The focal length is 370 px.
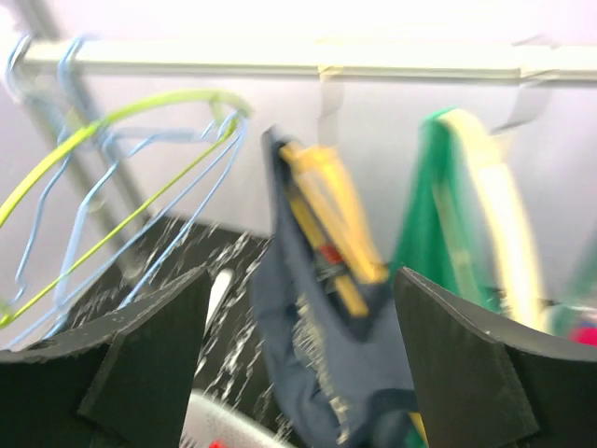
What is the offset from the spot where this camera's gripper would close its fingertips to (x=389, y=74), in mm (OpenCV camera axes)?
(56, -116, 78)

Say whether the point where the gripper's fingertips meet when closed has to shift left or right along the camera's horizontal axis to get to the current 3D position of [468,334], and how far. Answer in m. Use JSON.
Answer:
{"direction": "right", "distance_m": 0.039}

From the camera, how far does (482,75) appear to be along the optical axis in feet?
0.69

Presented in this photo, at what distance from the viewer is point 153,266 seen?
809mm

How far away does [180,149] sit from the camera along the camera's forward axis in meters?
0.79

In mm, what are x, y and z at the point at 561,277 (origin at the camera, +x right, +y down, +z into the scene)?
(474, 91, 662)

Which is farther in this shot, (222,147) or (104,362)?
(222,147)

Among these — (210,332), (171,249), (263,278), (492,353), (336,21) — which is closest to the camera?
(492,353)

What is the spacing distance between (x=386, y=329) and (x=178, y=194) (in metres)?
0.76

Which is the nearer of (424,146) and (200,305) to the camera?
(200,305)

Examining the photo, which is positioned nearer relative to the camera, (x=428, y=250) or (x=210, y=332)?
(x=428, y=250)

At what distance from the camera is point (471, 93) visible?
50.0cm

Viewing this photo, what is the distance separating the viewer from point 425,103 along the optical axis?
0.53m

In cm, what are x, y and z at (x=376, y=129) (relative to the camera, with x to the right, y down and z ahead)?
(12.0, -15.9, 58.9)

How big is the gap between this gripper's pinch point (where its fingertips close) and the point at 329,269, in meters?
0.20

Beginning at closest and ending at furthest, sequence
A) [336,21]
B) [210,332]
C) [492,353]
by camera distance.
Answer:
[492,353] < [336,21] < [210,332]

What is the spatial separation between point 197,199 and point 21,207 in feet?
1.14

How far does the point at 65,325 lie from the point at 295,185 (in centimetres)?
65.6

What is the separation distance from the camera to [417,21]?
0.47 meters

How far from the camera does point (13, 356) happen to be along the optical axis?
0.06 m

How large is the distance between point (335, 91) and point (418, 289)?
508 mm

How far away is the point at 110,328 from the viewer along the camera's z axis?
3.28 inches

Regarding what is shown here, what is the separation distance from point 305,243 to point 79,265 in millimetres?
721

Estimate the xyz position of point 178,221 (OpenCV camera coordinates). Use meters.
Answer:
(-0.326, -0.017, 0.963)

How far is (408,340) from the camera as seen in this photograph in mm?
129

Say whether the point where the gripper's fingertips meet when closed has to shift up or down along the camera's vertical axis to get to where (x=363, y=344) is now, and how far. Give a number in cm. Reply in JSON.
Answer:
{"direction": "down", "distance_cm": 8.1}

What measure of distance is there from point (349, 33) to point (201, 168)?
0.44 meters
